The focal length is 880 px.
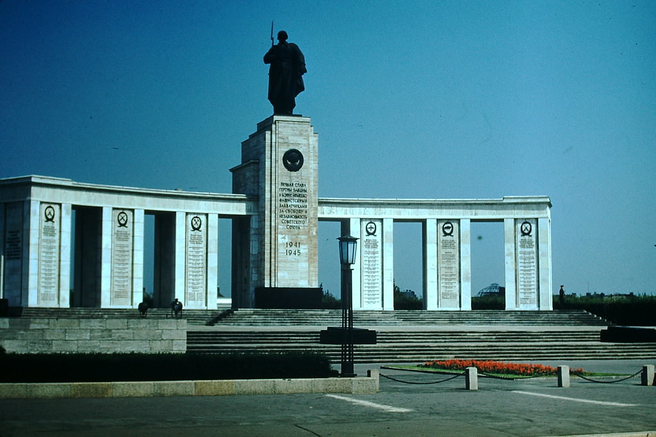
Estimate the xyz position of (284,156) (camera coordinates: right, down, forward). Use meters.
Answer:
(-2.46, -3.54, 49.97)

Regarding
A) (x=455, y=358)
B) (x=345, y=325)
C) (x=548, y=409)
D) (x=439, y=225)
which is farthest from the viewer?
(x=439, y=225)

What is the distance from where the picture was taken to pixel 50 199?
45.2 m

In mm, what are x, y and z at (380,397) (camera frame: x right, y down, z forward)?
(1169, 4015, 19641)

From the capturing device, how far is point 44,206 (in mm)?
44969

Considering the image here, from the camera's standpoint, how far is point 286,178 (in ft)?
164

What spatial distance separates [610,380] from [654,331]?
505 inches

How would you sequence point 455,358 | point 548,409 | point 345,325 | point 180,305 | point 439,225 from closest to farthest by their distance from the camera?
point 548,409, point 345,325, point 455,358, point 180,305, point 439,225

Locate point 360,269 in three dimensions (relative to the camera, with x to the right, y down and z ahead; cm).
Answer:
(193, 301, 5222)

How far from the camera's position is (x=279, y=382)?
66.3 ft

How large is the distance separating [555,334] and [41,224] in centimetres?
2584

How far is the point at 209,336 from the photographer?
33812 millimetres

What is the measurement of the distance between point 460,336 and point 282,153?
17.8 m

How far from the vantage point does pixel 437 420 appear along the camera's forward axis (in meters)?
15.6

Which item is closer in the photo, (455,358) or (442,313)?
(455,358)

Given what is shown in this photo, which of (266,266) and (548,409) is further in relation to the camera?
(266,266)

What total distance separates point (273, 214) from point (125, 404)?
3206cm

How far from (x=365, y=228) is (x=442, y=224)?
184 inches

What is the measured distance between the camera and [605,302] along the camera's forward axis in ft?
186

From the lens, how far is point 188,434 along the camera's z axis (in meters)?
13.5

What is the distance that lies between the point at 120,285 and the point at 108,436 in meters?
35.1

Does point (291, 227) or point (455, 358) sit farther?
point (291, 227)

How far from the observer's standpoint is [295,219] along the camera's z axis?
49938 millimetres
